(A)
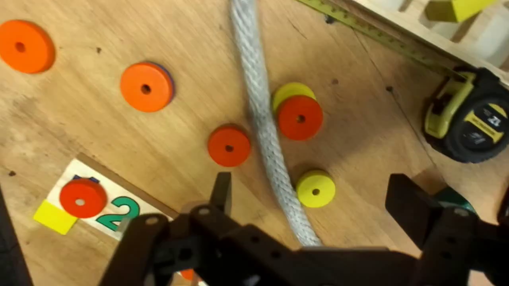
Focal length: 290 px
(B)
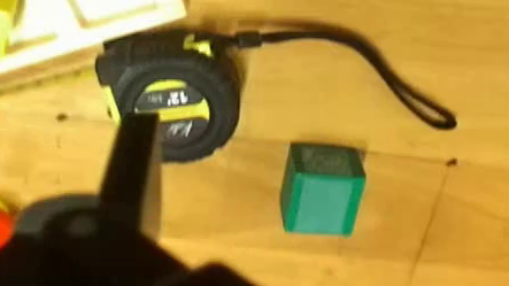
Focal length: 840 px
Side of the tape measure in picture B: left.
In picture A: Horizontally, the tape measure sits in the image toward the right.
